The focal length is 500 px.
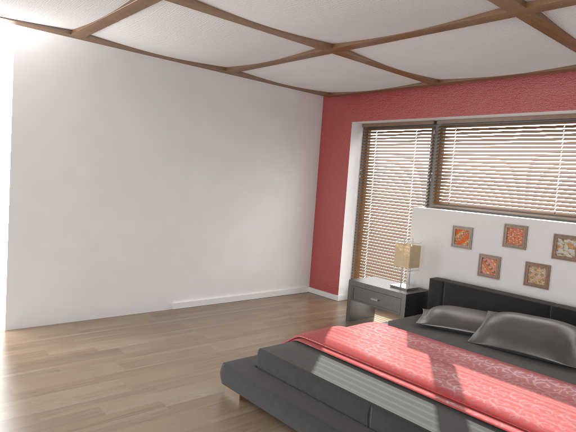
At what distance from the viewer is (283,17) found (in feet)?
9.65

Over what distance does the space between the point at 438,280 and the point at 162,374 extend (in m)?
2.57

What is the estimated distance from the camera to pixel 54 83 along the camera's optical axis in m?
4.11

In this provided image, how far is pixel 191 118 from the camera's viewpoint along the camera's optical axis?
4965mm

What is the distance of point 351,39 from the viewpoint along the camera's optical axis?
135 inches

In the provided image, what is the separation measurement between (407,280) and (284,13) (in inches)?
122

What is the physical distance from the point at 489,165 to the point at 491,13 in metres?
2.21

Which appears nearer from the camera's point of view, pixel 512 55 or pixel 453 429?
pixel 453 429

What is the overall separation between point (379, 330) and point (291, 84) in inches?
105

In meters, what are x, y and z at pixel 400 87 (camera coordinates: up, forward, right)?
(1.26, 4.89, 1.11)

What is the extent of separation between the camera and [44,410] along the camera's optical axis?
2.79 meters

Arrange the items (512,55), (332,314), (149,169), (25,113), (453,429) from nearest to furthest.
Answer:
1. (453,429)
2. (512,55)
3. (25,113)
4. (149,169)
5. (332,314)

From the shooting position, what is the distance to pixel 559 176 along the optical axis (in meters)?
4.23

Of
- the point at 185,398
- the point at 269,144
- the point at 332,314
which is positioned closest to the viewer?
the point at 185,398

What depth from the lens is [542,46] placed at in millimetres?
3215

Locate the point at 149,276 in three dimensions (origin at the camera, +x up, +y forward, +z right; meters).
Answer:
(-0.59, 4.84, -1.34)

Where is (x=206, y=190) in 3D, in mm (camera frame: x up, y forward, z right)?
(265, 5163, -841)

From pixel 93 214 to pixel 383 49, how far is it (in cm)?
281

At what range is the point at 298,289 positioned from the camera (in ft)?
20.1

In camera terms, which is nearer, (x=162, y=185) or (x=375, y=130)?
(x=162, y=185)

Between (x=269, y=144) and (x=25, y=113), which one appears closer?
(x=25, y=113)

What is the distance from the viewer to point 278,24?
314 centimetres

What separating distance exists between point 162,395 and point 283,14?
2.40 m
